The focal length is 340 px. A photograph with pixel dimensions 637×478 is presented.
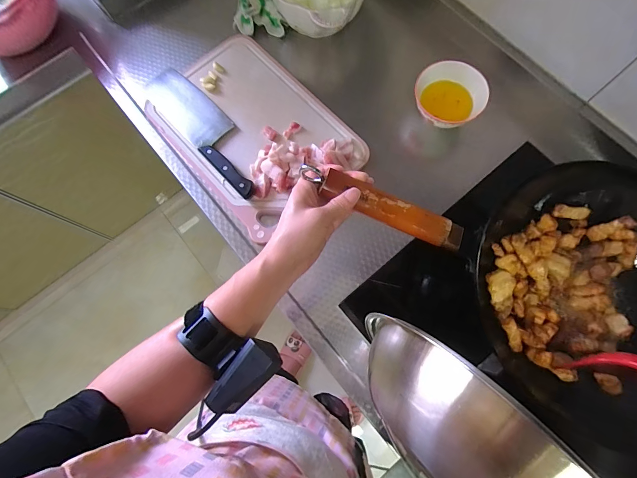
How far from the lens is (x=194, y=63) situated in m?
0.629

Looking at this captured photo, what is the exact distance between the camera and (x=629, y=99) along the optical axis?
0.499 meters

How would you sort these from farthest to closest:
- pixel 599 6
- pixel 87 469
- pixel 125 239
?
pixel 125 239 → pixel 599 6 → pixel 87 469

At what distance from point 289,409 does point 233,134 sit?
47.7 cm

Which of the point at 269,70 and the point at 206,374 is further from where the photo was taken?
the point at 269,70

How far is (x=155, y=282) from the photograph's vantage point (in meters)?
1.498

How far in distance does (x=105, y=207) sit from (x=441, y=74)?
1.135m

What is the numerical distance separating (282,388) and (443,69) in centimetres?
63.7

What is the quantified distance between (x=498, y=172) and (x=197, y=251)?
137.5 cm

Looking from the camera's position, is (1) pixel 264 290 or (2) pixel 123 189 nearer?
(1) pixel 264 290

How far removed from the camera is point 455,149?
60.9 centimetres

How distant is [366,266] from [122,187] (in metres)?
1.018

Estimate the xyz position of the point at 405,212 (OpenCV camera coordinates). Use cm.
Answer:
(9.2, -2.8, 35.9)

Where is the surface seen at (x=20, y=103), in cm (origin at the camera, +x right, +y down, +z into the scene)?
(-60.1, -27.2, 68.0)

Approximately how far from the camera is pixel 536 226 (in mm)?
453

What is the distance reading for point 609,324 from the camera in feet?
1.438

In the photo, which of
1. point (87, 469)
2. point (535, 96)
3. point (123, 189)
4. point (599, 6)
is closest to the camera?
point (87, 469)

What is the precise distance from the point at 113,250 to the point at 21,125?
72.1cm

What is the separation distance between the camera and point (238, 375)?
0.291 metres

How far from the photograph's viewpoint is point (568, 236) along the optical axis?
462mm

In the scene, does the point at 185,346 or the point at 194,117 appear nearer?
the point at 185,346

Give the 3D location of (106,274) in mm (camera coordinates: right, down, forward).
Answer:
(-885, 150, 1408)

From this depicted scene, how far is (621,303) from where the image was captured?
45.4cm
